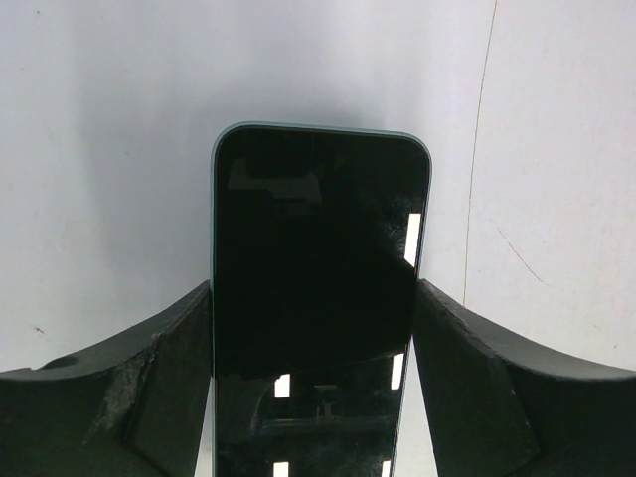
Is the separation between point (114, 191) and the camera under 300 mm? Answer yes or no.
yes
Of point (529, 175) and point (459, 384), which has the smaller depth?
point (459, 384)
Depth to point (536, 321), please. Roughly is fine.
approx. 174 mm
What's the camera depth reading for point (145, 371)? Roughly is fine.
approx. 82 mm
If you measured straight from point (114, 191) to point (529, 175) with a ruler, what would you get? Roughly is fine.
approx. 160 mm
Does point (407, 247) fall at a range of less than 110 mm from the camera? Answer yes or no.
no
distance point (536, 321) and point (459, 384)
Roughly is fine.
approx. 98 mm
